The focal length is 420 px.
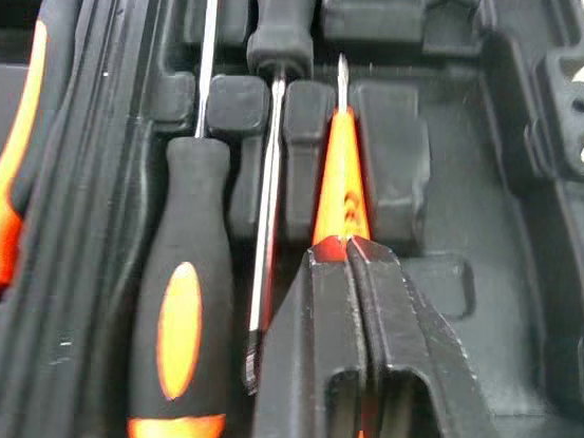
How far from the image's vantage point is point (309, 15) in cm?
13.7

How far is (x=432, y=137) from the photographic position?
0.137 metres

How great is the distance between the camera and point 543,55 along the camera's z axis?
0.129m

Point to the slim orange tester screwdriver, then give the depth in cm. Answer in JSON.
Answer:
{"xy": [339, 191], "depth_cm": 12.2}

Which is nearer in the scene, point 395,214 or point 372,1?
point 395,214

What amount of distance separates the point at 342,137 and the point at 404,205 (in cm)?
2.6

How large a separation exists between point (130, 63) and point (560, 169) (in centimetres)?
12.7

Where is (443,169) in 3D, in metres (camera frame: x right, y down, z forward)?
(0.049, -0.016, 0.133)

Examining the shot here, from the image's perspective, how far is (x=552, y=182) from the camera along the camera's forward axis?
117 mm

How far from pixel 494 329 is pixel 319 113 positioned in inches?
3.17

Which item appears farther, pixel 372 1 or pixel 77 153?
pixel 372 1

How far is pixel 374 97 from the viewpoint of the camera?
0.125 m

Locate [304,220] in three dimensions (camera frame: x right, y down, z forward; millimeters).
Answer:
(4, 0, 116)

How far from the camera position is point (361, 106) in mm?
124

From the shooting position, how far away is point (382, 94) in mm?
126

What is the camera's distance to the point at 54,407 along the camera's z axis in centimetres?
9.3

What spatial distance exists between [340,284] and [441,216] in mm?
55
